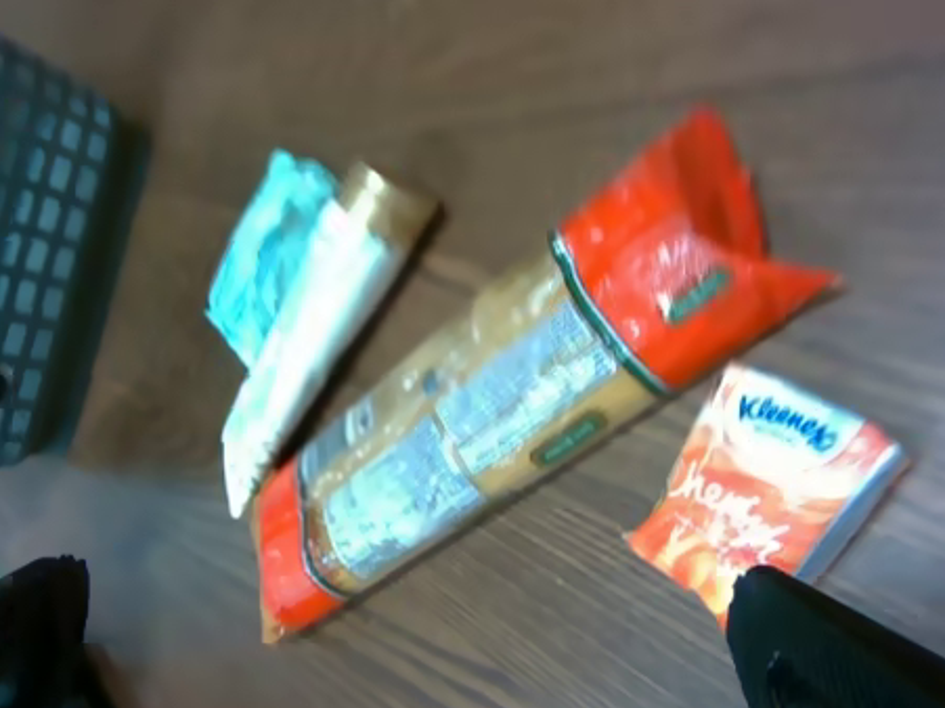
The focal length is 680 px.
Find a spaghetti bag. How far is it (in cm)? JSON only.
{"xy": [650, 294], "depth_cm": 23.2}
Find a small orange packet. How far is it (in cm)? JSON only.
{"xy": [784, 472], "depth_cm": 20.0}
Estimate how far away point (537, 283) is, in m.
0.264
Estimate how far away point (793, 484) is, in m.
0.197
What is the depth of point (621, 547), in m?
0.259
